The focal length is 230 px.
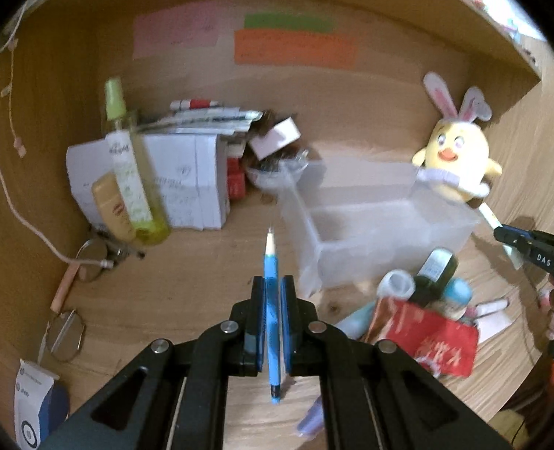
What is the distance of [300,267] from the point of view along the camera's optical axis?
24.8 cm

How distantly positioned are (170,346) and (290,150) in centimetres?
35.0

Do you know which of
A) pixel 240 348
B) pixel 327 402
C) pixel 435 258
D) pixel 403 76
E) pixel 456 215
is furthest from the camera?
pixel 403 76

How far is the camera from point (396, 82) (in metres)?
0.336

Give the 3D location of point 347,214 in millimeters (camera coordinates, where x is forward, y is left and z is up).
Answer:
(338, -109, 17)

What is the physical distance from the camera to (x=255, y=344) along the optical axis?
6.8cm

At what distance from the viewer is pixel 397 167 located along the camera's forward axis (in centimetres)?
33.0

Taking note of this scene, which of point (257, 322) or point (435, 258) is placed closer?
point (257, 322)

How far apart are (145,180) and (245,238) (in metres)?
0.148

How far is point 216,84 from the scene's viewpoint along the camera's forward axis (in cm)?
31.4

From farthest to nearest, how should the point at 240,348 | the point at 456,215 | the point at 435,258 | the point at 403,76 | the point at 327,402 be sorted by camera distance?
the point at 403,76
the point at 456,215
the point at 435,258
the point at 240,348
the point at 327,402

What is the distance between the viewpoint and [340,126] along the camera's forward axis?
0.393m

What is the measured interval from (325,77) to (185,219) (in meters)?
0.331

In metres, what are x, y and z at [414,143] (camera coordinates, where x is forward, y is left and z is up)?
(0.426, -0.317, 0.189)

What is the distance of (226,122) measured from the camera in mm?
254

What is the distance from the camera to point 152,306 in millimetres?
207

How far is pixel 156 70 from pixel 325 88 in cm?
29.7

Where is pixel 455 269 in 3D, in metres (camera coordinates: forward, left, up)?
(0.200, -0.209, -0.052)

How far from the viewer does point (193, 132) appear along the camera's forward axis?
23.4cm

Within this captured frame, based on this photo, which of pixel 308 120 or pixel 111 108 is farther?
pixel 308 120

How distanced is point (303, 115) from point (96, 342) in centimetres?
45.5

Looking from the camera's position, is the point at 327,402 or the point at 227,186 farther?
the point at 227,186

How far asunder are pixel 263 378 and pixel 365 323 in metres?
0.107
